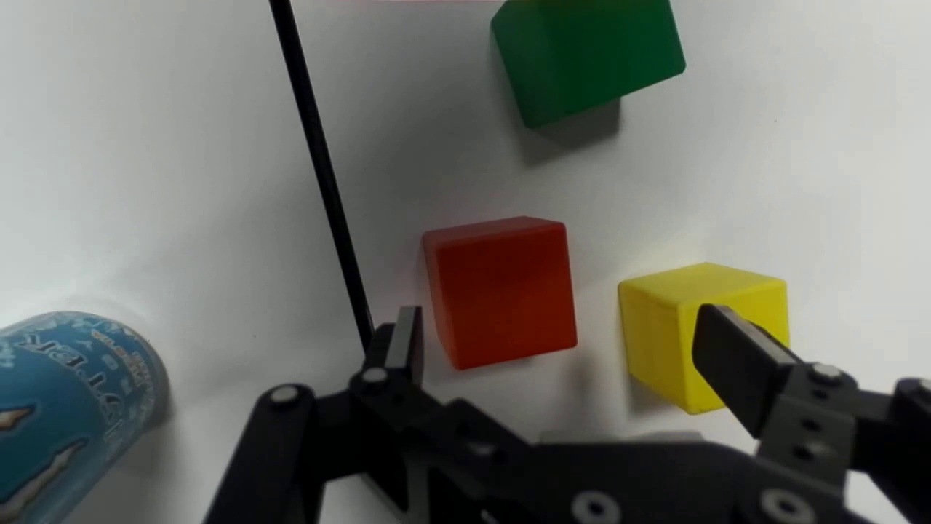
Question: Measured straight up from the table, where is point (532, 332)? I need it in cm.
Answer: 5.1 centimetres

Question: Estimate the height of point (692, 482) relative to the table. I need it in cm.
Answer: 15.9 centimetres

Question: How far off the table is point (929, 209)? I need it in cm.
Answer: 0.0 centimetres

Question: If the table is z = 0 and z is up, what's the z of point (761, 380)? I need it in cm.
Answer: 12.0 centimetres

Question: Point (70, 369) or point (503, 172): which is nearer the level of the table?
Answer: point (503, 172)

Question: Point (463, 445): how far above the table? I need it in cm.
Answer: 14.5 centimetres

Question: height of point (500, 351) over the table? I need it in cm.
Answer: 5.1 centimetres

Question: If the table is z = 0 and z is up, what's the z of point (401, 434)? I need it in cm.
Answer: 13.4 centimetres

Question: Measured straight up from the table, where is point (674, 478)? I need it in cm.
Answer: 15.8 centimetres

